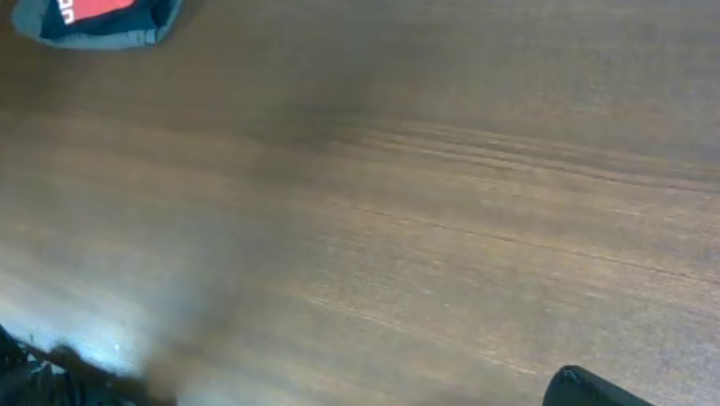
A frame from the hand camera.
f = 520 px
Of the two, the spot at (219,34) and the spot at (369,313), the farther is the spot at (219,34).
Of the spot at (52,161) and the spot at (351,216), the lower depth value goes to the spot at (351,216).
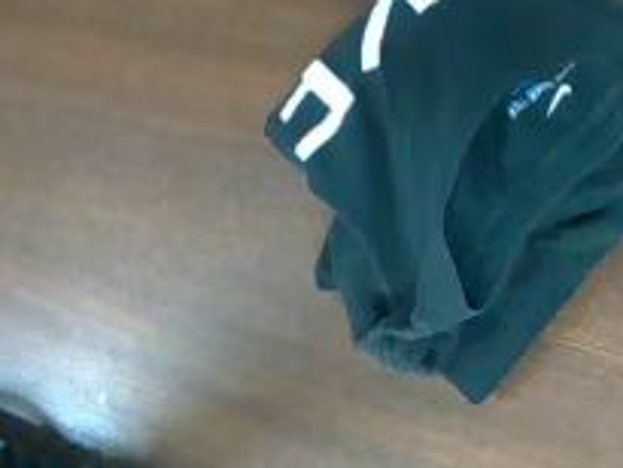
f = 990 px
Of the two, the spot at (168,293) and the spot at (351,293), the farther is the spot at (168,293).
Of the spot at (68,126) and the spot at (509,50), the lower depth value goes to the spot at (509,50).
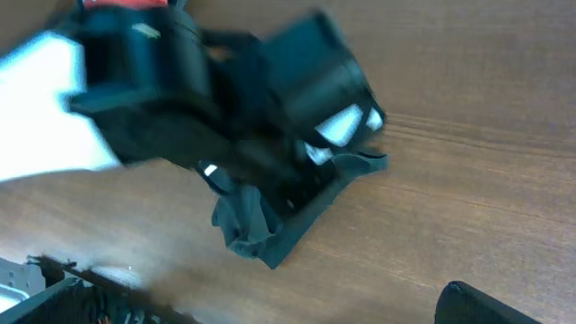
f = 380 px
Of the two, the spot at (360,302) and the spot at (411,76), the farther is the spot at (411,76).
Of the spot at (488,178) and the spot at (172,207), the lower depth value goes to the spot at (488,178).
